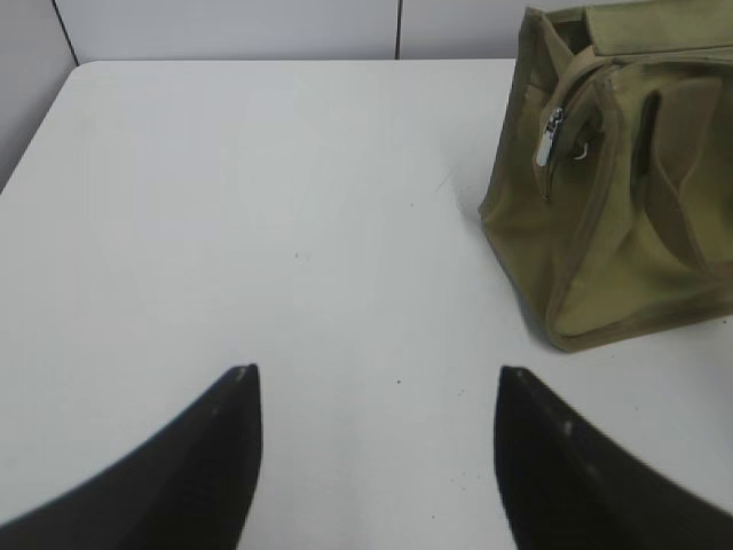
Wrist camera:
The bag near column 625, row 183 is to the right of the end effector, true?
Yep.
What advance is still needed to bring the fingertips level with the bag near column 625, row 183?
Something like 21.5 centimeters.
